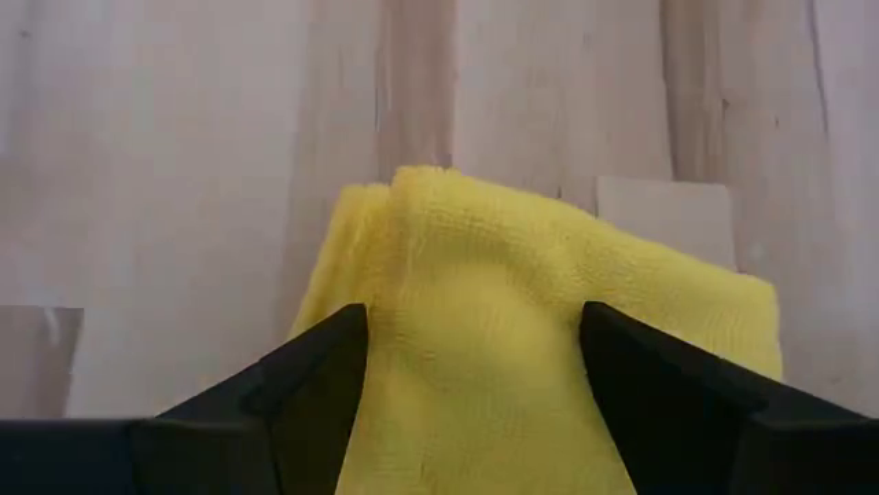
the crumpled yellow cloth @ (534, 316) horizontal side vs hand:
Right
